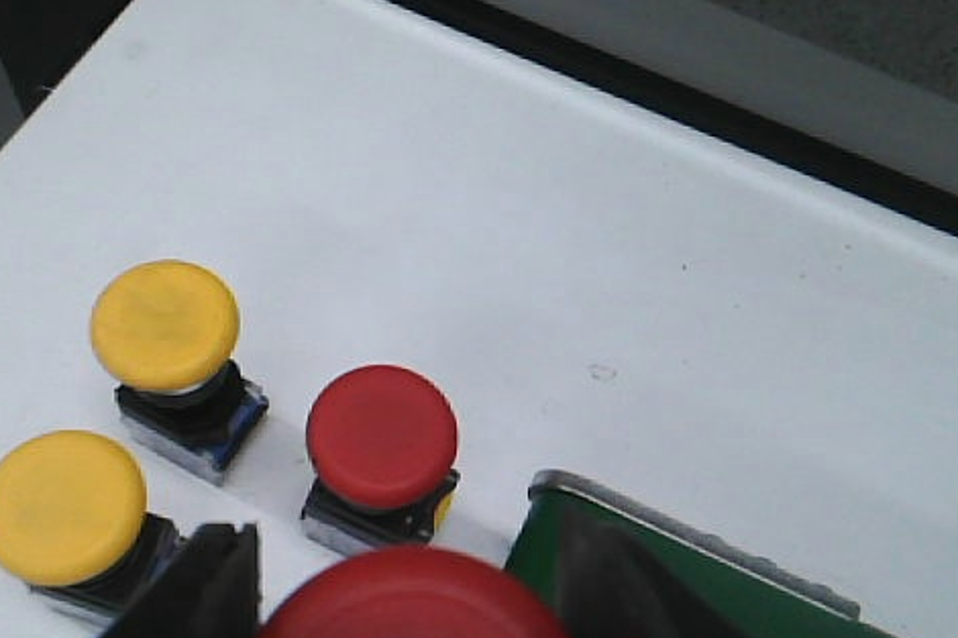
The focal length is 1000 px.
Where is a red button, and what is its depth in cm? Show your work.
Pixel: (382, 427)
Edge pixels: (308, 437), (455, 437)
Apparent span = 455 - 308 = 147 px
Real span ≈ 3.6 cm
Distance from the camera = focal length * real span / apparent span = 1000 * 3.6 / 147 = 24.5 cm
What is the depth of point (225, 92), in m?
0.388
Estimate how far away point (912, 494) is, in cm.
32.8
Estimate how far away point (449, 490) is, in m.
0.279
